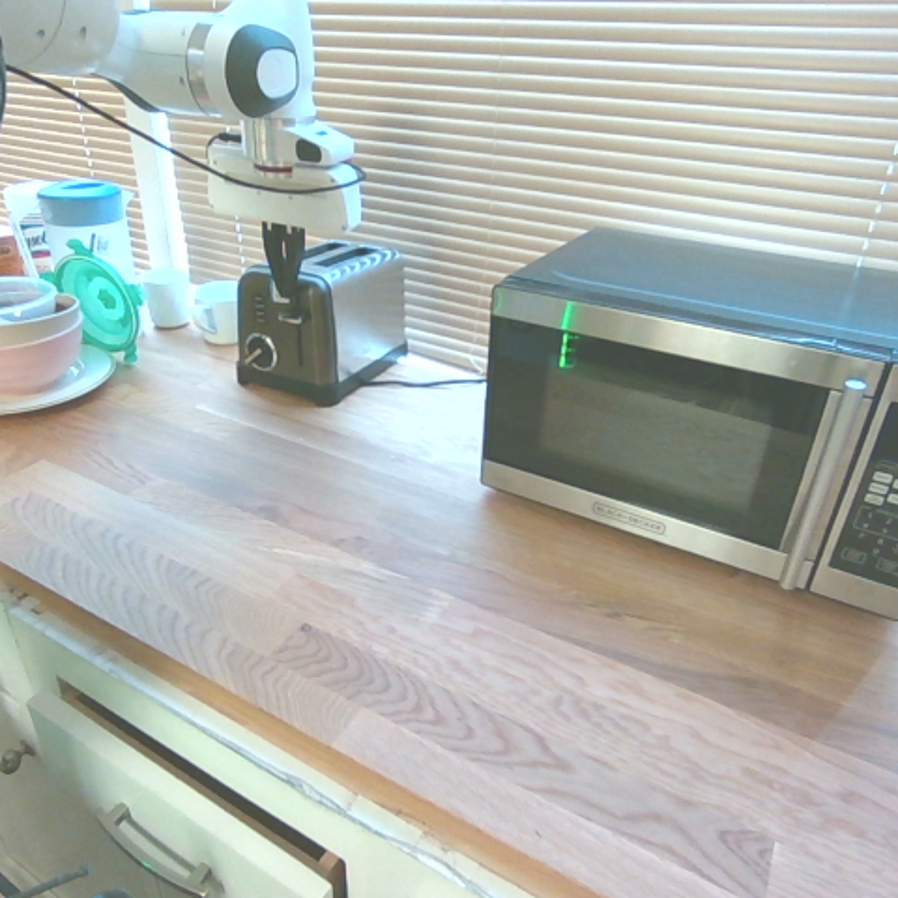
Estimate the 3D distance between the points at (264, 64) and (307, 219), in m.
0.19
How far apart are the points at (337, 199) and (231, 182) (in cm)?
14.9
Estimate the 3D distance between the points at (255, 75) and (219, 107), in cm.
5.2
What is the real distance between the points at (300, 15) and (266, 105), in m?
0.11
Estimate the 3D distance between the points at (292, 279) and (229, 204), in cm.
11.7
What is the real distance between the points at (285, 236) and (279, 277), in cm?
5.6
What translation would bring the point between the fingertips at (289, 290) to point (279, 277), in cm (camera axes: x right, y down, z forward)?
-0.9, -1.3, -1.6
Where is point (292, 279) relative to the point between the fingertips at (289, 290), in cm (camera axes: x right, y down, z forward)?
0.9, -0.9, -2.3
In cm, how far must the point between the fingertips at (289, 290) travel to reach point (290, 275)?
2.9
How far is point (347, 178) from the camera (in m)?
0.84
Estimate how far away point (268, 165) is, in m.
0.85
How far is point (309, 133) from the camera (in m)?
0.82
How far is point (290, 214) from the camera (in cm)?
88.6
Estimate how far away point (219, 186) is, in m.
0.91
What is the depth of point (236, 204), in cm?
91.1
